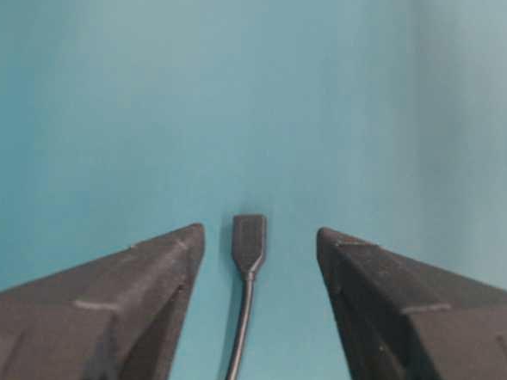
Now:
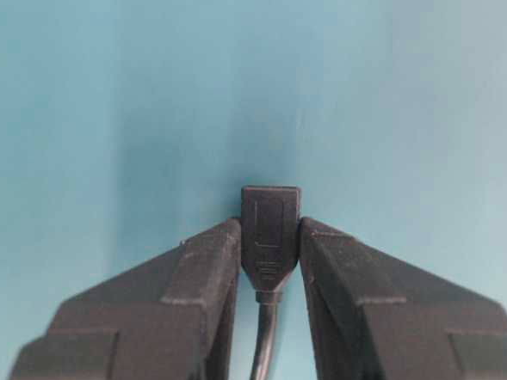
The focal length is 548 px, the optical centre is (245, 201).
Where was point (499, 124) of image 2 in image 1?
[408, 195]
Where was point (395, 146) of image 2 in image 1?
[347, 206]
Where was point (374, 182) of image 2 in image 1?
[336, 226]
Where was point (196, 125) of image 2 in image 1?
[232, 192]
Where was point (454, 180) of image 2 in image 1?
[384, 226]
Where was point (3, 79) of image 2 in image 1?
[124, 165]
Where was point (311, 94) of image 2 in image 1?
[298, 177]
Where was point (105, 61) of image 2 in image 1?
[182, 157]
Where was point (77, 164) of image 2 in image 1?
[161, 212]
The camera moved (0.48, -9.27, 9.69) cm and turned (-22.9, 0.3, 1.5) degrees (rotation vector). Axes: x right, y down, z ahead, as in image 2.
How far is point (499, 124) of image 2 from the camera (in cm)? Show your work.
Match in image 1: (408, 195)
Lens distortion: small
Without the rotation = (408, 195) rotated by (22.9, -0.3, -1.5) degrees = (416, -42)
Shift in y = -42 - 124 = -166 px
Pixels from centre = -42 - 201 = -243 px
Depth = (focal length * move down - pixels from centre * move ahead) / shift = (548 * (-9.27) - (-243) * 9.69) / (-166) = (-5079.96 - (-2354.67)) / (-166) = -2725.29 / (-166) = 16.4 cm
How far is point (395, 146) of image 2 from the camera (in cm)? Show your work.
Match in image 1: (347, 206)
Lens distortion: small
Without the rotation = (347, 206) rotated by (22.9, -0.3, -1.5) degrees = (349, -27)
Shift in y = -27 - 146 = -173 px
Pixels from centre = -27 - 201 = -228 px
Depth = (focal length * move down - pixels from centre * move ahead) / shift = (548 * (-9.27) - (-228) * 9.69) / (-173) = (-5079.96 - (-2209.32)) / (-173) = -2870.64 / (-173) = 16.6 cm
